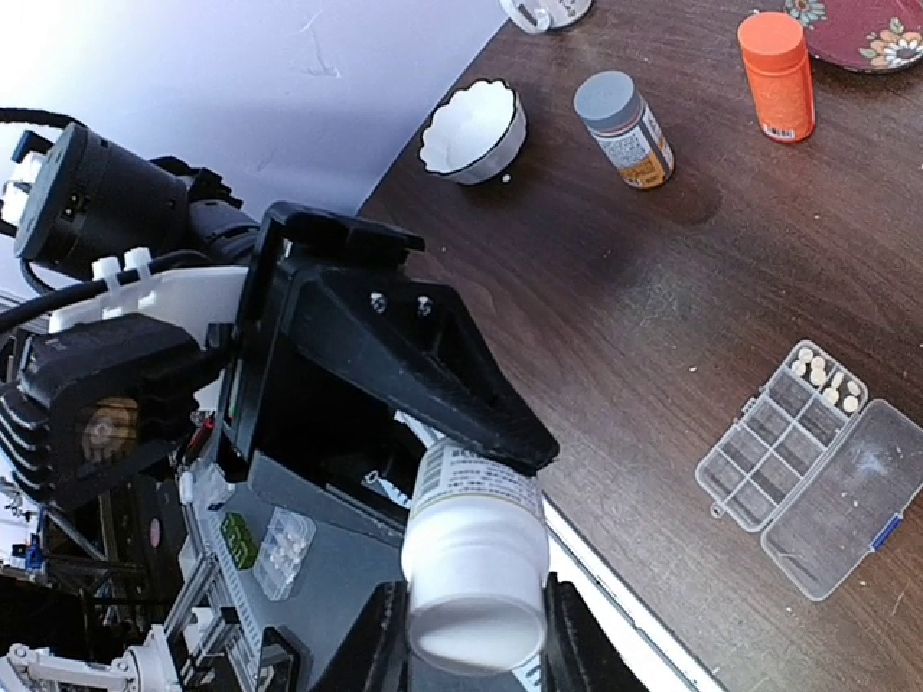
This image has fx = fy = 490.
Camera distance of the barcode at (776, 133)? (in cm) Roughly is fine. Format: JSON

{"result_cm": 33}

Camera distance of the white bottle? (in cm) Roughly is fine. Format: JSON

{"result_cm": 9}

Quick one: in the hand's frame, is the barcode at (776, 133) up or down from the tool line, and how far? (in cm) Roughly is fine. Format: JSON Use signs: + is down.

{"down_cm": -12}

